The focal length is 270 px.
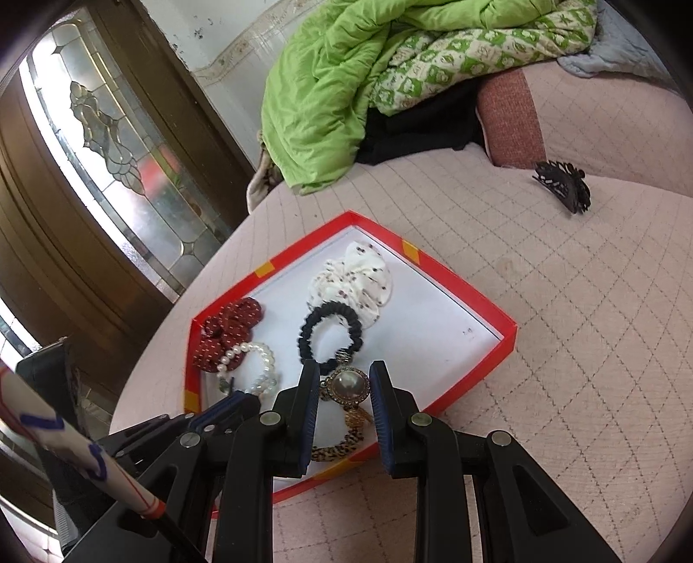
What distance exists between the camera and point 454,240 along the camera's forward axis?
264 millimetres

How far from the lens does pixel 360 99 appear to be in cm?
42.5

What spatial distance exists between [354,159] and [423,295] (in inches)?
15.34

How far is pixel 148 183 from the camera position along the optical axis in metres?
0.647

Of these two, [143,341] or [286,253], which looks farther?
[143,341]

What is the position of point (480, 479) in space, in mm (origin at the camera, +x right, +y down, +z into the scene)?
(43, 56, 61)

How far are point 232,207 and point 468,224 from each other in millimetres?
901

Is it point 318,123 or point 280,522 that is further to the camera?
point 318,123

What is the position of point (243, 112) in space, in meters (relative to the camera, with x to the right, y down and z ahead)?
(-0.397, -0.752, 0.820)

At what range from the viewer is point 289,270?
0.338 metres

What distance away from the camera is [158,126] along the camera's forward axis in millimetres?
609

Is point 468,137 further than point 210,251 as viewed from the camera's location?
No

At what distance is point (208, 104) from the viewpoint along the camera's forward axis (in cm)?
71.5

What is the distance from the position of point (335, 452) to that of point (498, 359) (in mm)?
123

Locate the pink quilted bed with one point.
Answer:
(585, 303)

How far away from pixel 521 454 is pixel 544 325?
149mm

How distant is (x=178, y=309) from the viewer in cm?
46.3

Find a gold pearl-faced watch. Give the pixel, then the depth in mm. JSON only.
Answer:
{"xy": [347, 386], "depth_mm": 122}

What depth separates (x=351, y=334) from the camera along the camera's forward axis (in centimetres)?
20.4
